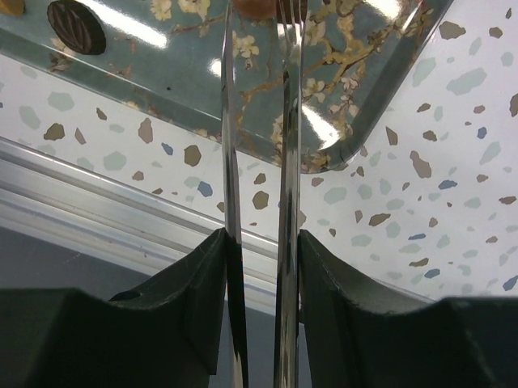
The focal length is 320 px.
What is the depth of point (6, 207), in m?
0.283
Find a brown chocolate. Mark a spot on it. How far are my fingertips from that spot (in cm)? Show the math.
Where the fingertips would meet: pixel (262, 237), depth ~ 14.9 cm
Brown chocolate: pixel (74, 23), depth ~ 20.0 cm
Forward = object depth - fingertip depth = 20.0 - 14.9 = 5.1 cm
Right of the fingertips ~ -12.0 cm
Down from the fingertips ~ -12.9 cm
Total distance = sqrt(forward**2 + right**2 + down**2) = sqrt(5.1**2 + (-12.0)**2 + (-12.9)**2) = 18.3 cm
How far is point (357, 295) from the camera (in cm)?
7.3
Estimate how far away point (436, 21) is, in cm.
19.9
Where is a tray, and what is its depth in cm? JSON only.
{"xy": [159, 65], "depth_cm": 22.5}
